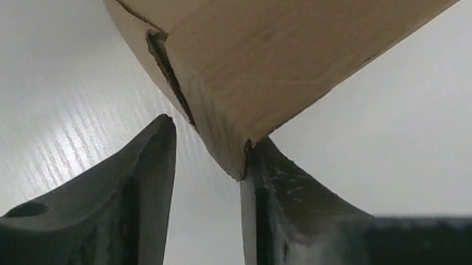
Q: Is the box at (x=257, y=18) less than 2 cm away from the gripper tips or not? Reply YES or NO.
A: NO
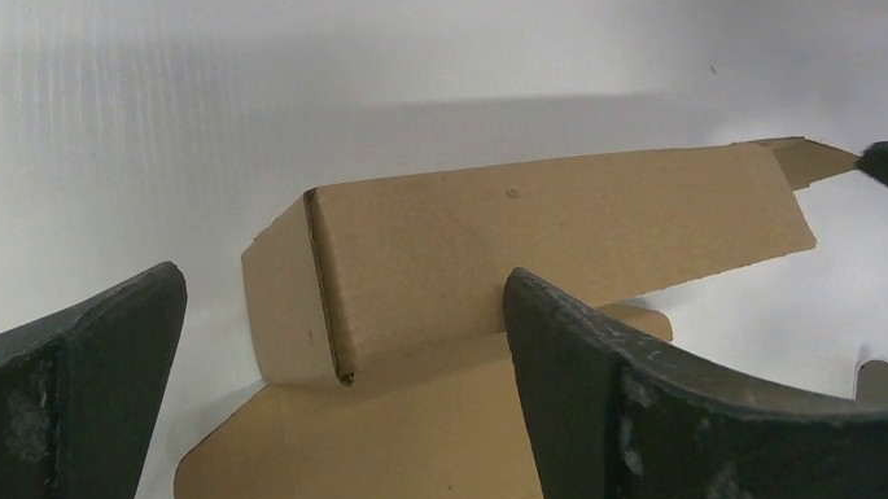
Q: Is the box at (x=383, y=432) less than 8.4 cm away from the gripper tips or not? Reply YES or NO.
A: NO
